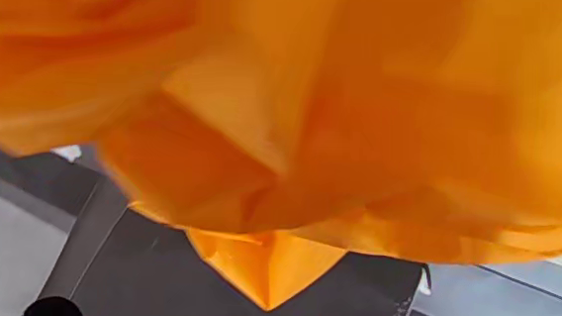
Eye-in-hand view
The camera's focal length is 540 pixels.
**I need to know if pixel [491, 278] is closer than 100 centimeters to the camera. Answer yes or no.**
Yes.

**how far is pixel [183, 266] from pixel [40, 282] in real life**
21.6 centimeters.

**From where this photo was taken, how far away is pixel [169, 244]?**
56.1 centimeters.

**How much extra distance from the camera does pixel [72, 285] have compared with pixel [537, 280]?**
12.1 centimeters.

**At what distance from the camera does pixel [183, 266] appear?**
54.6 centimeters.

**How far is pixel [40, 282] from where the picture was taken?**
63.0 centimeters.

